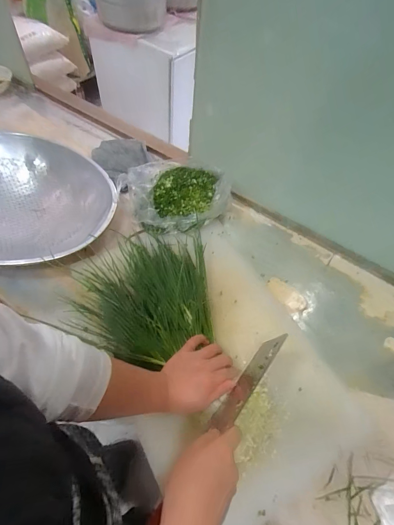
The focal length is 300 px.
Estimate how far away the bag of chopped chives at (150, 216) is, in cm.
69.9
